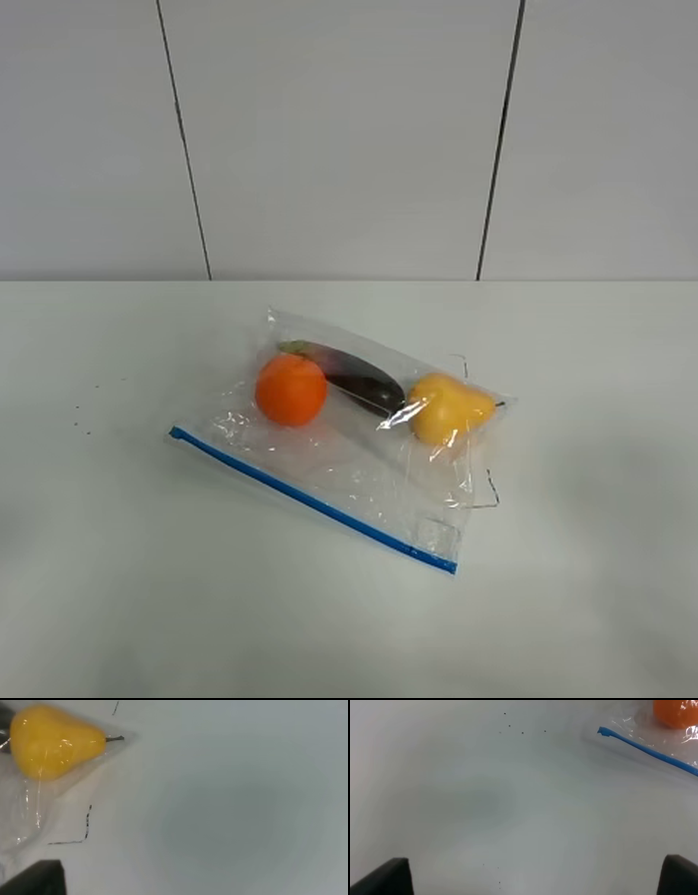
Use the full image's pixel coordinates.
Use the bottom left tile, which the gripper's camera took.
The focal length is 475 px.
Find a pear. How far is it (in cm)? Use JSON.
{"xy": [53, 741], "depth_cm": 46.5}
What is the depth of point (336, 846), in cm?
43.9
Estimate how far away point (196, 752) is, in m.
0.528
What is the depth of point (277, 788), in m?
0.488
